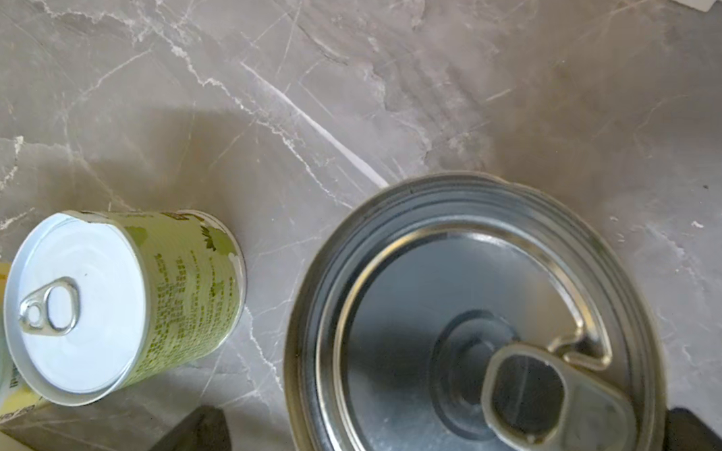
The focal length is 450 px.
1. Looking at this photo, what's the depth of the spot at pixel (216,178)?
269 millimetres
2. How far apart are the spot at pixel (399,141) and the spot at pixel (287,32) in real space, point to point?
89 millimetres
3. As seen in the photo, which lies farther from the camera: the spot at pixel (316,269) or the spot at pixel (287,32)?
the spot at pixel (287,32)
